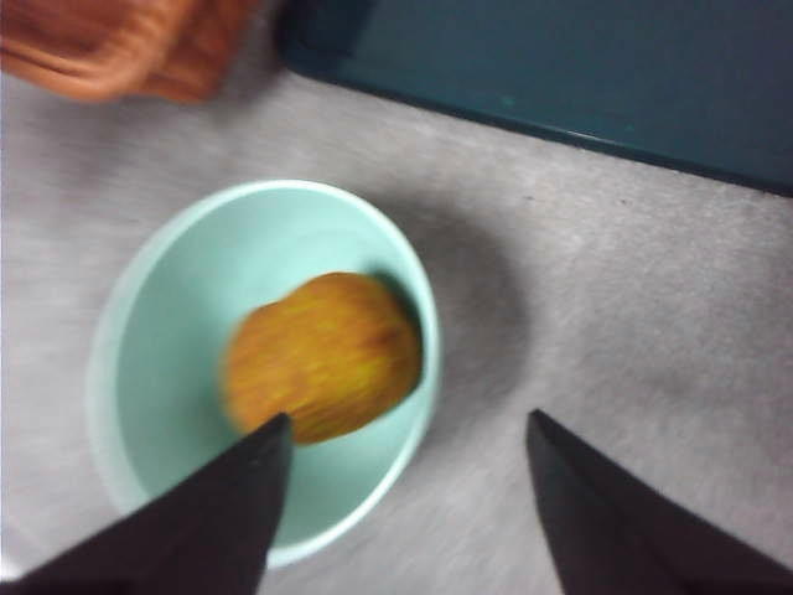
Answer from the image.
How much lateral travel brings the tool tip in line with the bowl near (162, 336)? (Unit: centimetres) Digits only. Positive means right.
-9.0

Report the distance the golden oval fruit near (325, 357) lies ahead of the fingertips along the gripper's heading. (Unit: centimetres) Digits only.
5.7

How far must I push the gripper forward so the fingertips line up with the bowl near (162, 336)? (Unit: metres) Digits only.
0.082

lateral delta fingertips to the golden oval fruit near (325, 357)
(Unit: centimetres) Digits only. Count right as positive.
-2.7

